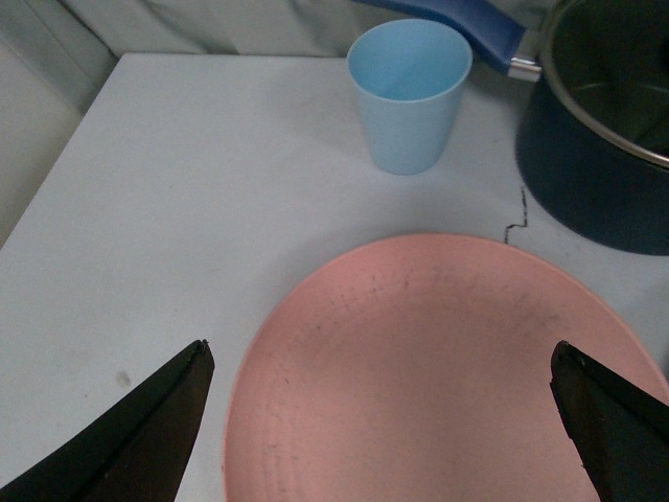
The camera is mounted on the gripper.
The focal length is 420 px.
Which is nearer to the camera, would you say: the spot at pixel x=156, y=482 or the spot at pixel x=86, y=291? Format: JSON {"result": "spot at pixel x=156, y=482"}
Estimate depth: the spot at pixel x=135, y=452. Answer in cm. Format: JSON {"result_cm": 7.0}
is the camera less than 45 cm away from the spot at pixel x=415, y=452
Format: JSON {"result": true}
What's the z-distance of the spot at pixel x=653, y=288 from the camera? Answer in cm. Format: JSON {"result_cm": 25.6}
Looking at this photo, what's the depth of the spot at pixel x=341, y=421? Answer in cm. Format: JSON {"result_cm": 23.7}
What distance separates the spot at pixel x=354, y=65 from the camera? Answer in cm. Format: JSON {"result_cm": 27.0}
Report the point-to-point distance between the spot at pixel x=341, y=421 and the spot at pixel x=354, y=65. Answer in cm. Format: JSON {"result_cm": 22.1}
